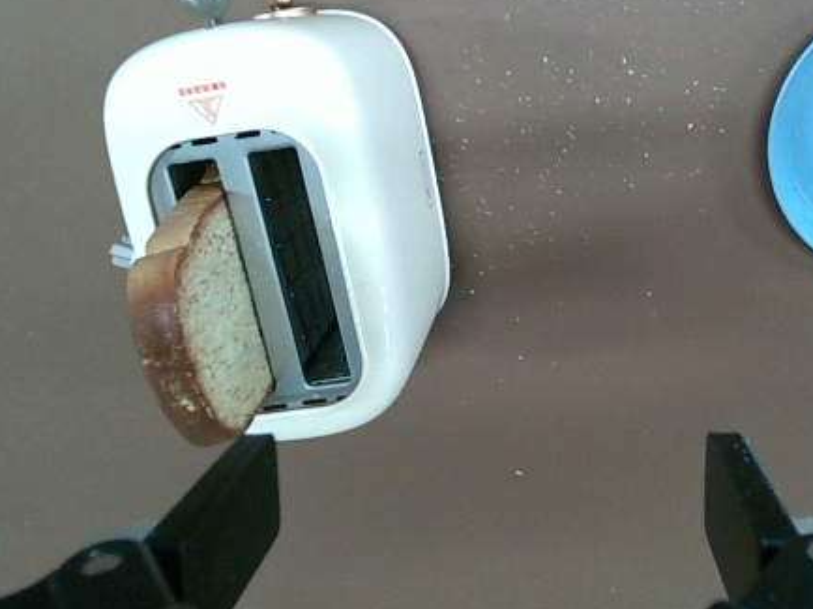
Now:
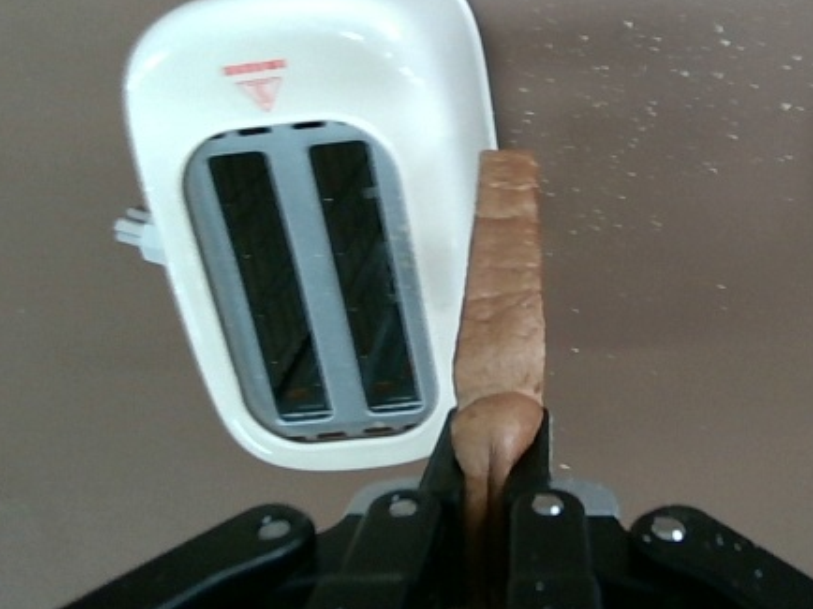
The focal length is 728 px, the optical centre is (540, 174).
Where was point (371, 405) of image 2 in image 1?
[309, 380]
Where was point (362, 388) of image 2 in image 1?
[300, 364]
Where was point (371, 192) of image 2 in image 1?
[302, 190]
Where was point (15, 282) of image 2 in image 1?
[23, 307]
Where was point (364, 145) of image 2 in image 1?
[294, 150]
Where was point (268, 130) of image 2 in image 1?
[215, 139]
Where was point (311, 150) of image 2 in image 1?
[250, 156]
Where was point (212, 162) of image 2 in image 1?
[172, 169]
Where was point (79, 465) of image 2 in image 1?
[76, 481]
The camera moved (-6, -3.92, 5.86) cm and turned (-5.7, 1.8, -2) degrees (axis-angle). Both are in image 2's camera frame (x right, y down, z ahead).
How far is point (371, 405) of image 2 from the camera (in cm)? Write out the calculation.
In image 1: (309, 380)
Lens distortion: small
With the camera's turn undone = (309, 380) rotated by (5.7, -1.8, 2) degrees = (283, 297)
Shift in y = 297 - 405 = -108 px
Pixels from centre = 297 - 174 = 123 px
Depth = (focal length * move down - pixels from centre * move ahead) / shift = (728 * (-3.92) - 123 * 5.86) / (-108) = (-2853.76 - 720.78) / (-108) = -3574.54 / (-108) = 33.1 cm
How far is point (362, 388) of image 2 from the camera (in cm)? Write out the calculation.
In image 1: (300, 364)
Lens distortion: small
With the camera's turn undone = (300, 364) rotated by (5.7, -1.8, 2) degrees = (274, 281)
Shift in y = 281 - 388 = -107 px
Pixels from centre = 281 - 174 = 107 px
Depth = (focal length * move down - pixels from centre * move ahead) / shift = (728 * (-3.92) - 107 * 5.86) / (-107) = (-2853.76 - 627.02) / (-107) = -3480.78 / (-107) = 32.5 cm
